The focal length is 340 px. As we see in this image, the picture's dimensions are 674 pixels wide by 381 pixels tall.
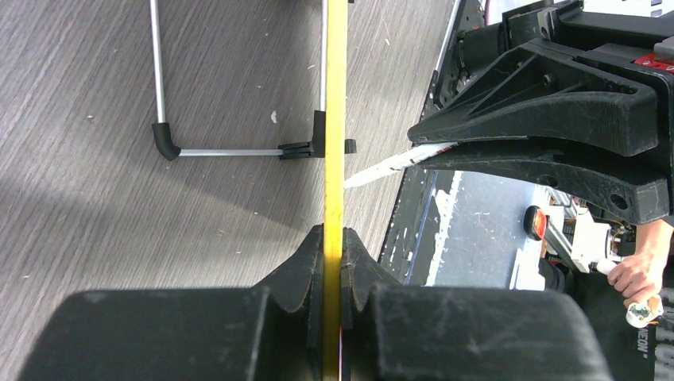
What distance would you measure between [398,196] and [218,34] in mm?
265

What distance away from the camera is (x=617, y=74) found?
129 millimetres

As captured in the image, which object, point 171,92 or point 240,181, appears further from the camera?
point 240,181

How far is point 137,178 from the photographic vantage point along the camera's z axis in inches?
8.78

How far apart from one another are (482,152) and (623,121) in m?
0.074

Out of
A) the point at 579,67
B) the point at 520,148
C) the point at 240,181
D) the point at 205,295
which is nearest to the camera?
the point at 205,295

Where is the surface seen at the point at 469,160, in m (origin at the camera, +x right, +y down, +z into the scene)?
(0.074, -0.018, 0.192)

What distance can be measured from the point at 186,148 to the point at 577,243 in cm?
104.3

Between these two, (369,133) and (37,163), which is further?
(369,133)

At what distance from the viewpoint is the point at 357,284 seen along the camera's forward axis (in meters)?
0.083

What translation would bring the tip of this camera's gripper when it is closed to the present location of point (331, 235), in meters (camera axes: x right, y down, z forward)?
(0.001, -0.004, -0.039)

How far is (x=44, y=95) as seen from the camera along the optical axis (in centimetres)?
18.9

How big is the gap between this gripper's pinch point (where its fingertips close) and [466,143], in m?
0.104

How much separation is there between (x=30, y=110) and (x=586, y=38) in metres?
0.287

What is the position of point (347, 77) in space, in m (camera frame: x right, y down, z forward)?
(0.011, -0.119, 0.352)

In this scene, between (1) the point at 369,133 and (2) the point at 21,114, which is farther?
(1) the point at 369,133

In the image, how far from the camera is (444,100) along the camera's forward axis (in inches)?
18.68

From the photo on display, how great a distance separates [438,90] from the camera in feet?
1.522

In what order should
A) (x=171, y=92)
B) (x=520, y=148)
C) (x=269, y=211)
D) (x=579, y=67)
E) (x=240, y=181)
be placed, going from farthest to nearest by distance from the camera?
(x=269, y=211)
(x=240, y=181)
(x=171, y=92)
(x=520, y=148)
(x=579, y=67)

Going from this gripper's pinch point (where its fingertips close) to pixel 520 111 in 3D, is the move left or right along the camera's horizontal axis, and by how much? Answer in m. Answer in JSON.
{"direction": "right", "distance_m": 0.086}

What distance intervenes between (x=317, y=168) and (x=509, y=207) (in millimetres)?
495

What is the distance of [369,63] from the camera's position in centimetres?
37.3

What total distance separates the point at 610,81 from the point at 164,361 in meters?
0.160

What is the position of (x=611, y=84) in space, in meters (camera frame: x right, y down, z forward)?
(0.101, -0.040, 0.125)

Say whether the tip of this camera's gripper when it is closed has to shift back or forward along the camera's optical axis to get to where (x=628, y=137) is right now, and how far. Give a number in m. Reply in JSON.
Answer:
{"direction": "back", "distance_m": 0.031}

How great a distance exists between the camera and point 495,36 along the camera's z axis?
0.446 m

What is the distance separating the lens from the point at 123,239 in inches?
8.64
